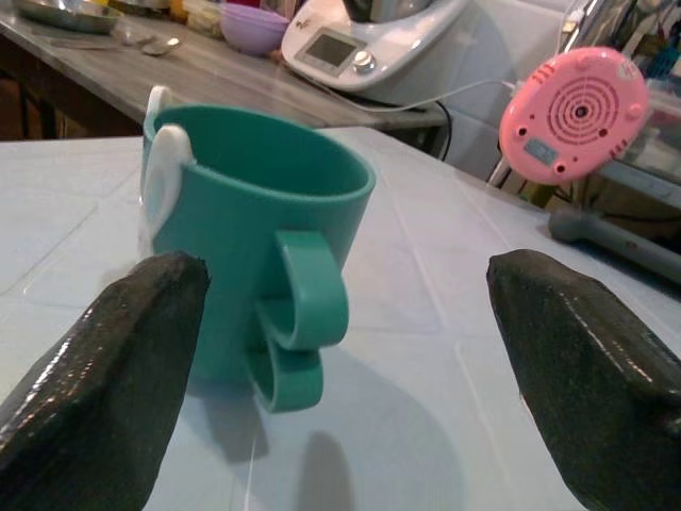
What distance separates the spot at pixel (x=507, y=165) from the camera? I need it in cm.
Its depth is about 57.5 cm.
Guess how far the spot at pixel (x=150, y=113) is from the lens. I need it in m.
Maybe 0.143 m.
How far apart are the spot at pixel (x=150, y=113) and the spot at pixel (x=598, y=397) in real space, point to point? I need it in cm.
Looks like 14.5 cm.
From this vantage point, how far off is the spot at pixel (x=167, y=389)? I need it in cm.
7.6 cm.
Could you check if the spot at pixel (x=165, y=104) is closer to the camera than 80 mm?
no
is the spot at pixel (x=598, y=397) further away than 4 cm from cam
yes
